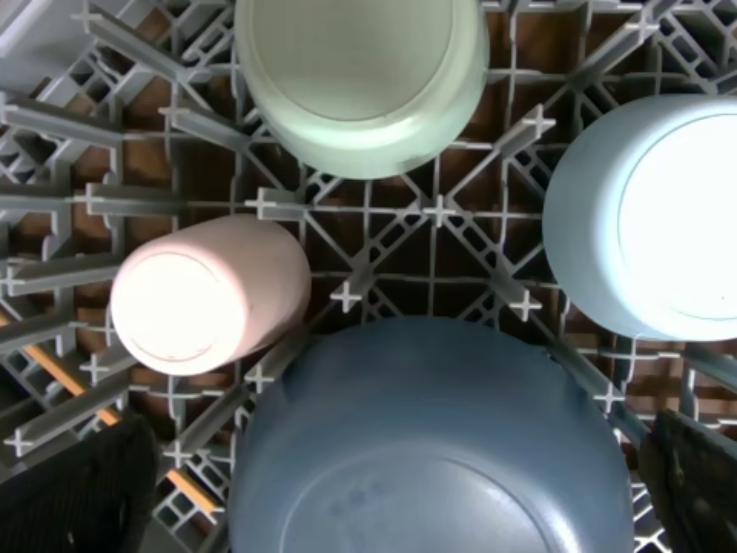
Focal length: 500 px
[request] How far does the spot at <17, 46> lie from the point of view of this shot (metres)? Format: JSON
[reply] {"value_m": 0.258}
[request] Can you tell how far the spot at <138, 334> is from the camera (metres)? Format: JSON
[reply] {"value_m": 0.205}
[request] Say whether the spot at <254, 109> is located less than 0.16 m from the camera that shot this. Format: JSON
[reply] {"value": false}
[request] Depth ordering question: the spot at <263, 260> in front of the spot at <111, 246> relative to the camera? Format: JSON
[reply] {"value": true}
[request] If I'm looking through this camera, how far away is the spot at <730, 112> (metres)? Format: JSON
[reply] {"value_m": 0.184}
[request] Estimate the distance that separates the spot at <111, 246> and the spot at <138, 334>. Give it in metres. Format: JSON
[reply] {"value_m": 0.135}
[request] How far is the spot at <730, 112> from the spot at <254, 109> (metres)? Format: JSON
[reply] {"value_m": 0.229}
